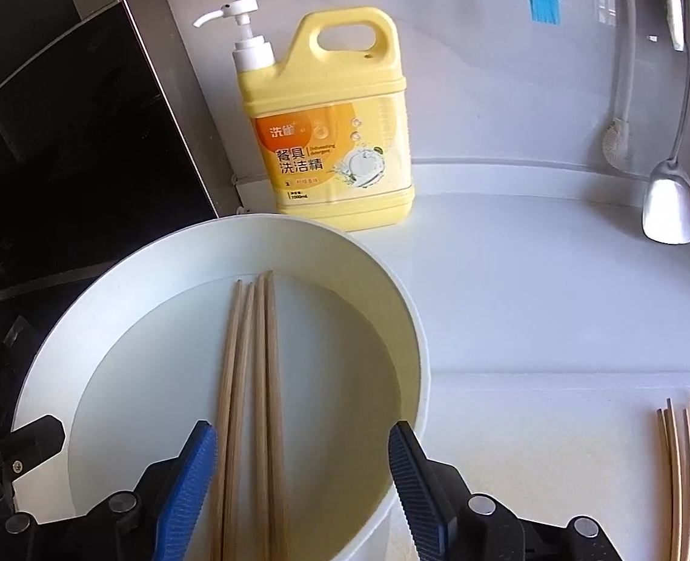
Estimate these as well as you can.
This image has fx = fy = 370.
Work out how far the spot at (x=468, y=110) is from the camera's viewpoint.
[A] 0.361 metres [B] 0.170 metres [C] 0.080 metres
A
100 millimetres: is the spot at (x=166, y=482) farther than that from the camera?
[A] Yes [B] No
B
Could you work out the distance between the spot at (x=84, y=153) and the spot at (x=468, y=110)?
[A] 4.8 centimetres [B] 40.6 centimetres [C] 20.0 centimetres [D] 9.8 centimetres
B
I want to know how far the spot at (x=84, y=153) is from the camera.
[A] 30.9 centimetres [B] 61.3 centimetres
A
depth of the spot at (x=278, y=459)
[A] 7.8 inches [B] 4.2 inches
A
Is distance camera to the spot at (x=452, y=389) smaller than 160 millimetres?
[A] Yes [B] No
B
